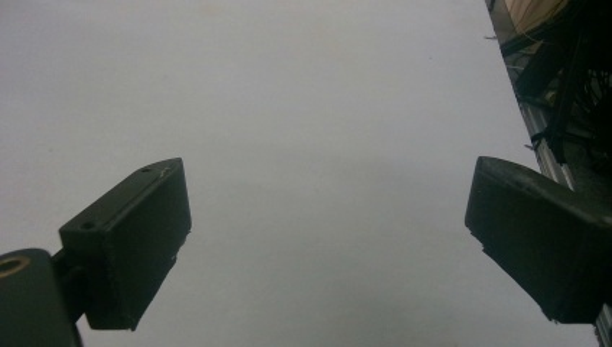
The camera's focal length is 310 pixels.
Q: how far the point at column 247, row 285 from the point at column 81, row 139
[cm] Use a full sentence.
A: The estimated distance from the point at column 81, row 139 to the point at column 247, row 285 is 13.4 cm.
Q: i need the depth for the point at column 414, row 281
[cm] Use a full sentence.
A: The estimated depth of the point at column 414, row 281 from the camera is 14.4 cm.
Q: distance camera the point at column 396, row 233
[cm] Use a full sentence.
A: The distance between the lens and the point at column 396, row 233 is 15.7 cm.
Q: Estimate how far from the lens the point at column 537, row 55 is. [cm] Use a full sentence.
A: Along the camera's viewing axis, the point at column 537, row 55 is 119.9 cm out.
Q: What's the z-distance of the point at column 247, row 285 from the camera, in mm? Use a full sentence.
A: From the viewpoint of this photo, the point at column 247, row 285 is 140 mm away.
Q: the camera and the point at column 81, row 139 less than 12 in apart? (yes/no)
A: yes
